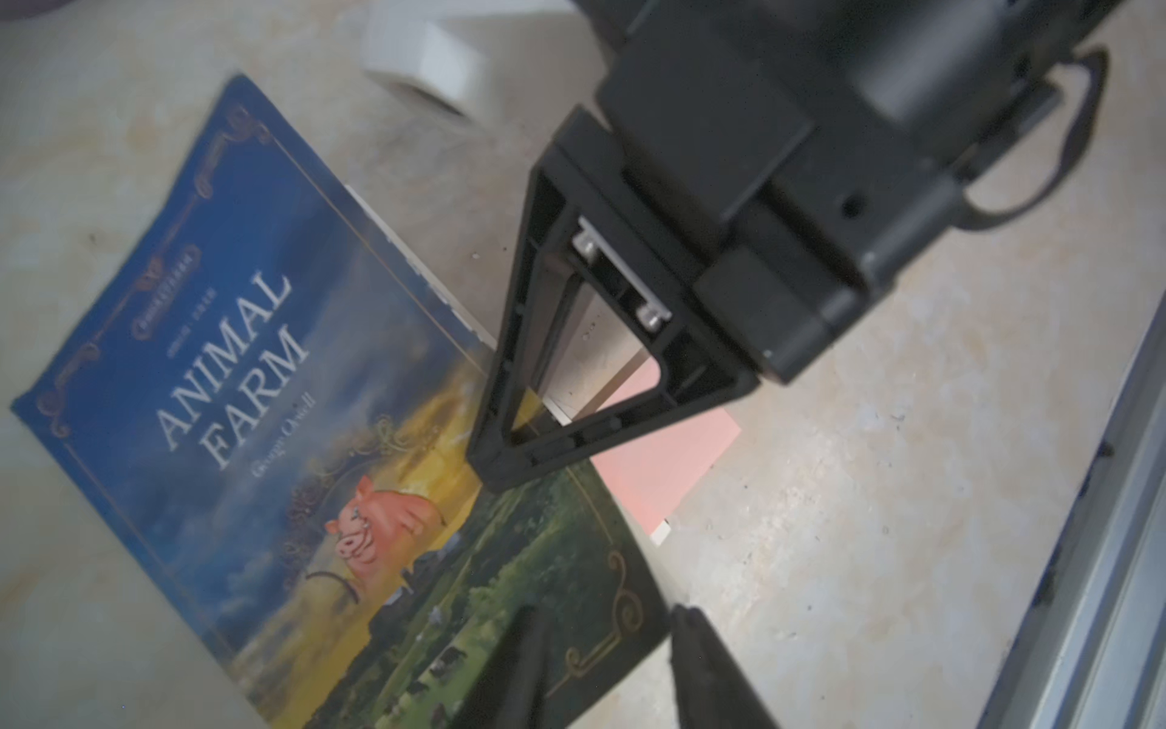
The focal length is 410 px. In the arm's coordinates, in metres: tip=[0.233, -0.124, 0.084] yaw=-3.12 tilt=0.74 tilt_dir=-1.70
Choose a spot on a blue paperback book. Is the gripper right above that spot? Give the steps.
Blue paperback book: pixel (252, 403)
Spot straight below the gripper: (590, 605)
Offset right in the picture: about -0.108 m
Offset up in the picture: about 0.052 m
Picture right, in the arm's axes = (cos(yaw), sin(yaw)) = (cos(-3.12), sin(-3.12)) = (-1.000, -0.022)
Picture up, in the arm's axes = (-sin(yaw), cos(yaw)) = (0.022, -1.000)
Move = offset right * picture right + offset up * picture up = -0.108 * (-1.000, -0.022) + 0.052 * (0.022, -1.000) = (0.109, -0.050) m
New position = tip + move = (0.233, -0.124) + (0.109, -0.050) = (0.342, -0.174) m
Length of the move = sqrt(0.109^2 + (-0.050)^2) = 0.120 m
Lined up (within 0.02 m)? 0.120 >= 0.02, so no
